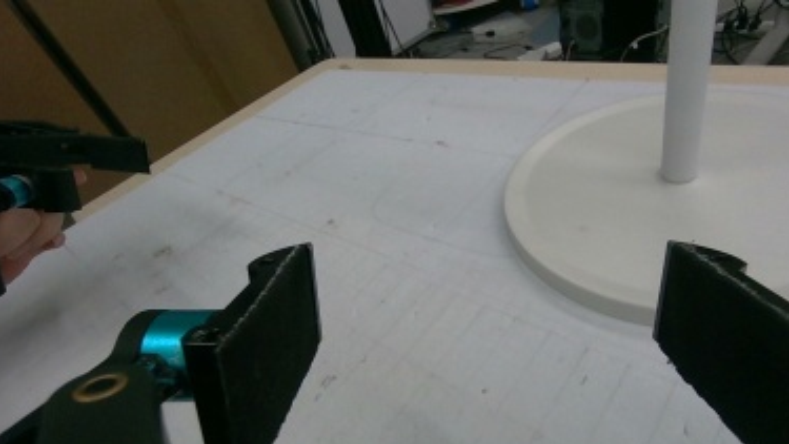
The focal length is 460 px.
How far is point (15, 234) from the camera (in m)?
0.29
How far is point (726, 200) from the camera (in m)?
0.24
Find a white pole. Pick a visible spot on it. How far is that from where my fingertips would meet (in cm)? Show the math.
Where the fingertips would meet: at (475, 278), depth: about 11.2 cm
White pole: at (691, 26), depth: about 21.0 cm
Ahead = object depth - fingertip depth = 21.0 - 11.2 = 9.8 cm
Right of the fingertips: about 10.8 cm
Down from the fingertips: about -11.1 cm
Distance = sqrt(ahead^2 + right^2 + down^2) = sqrt(9.8^2 + 10.8^2 + (-11.1)^2) = 18.3 cm
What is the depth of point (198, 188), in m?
0.46
